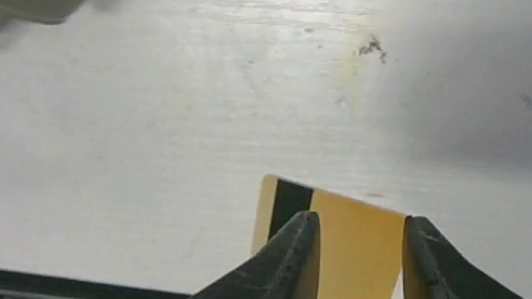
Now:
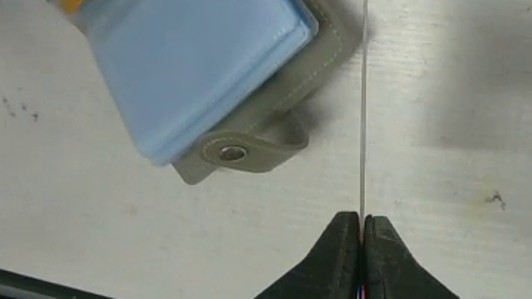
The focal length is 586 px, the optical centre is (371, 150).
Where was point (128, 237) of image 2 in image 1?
out of view
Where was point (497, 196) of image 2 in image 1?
[374, 43]
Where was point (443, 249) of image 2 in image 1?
[313, 130]
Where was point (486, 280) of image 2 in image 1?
[371, 167]
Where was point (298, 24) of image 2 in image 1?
out of view
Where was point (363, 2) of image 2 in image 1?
out of view
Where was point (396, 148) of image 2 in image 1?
out of view
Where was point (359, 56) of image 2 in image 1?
out of view
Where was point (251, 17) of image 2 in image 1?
out of view
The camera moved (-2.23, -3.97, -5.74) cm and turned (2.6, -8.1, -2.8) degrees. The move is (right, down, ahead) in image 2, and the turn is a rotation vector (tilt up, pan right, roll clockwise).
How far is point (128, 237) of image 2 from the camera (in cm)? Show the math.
Same point in image 1: out of view, so can't triangulate
Estimated depth ~ 30.9 cm
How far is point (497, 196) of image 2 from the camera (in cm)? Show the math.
Same point in image 1: (374, 43)
Lens distortion: small
Corrected for the turn = (374, 43) rotated by (-2.6, 8.1, 2.8) degrees = (462, 72)
Disparity in y = 72 - 196 = -124 px
Pixels from centre = 72 - 150 = -78 px
Depth = (focal length * move down - pixels from centre * move ahead) / disparity = (586 * (-3.97) - (-78) * (-5.74)) / (-124) = (-2326.42 - 447.72) / (-124) = -2774.14 / (-124) = 22.4 cm
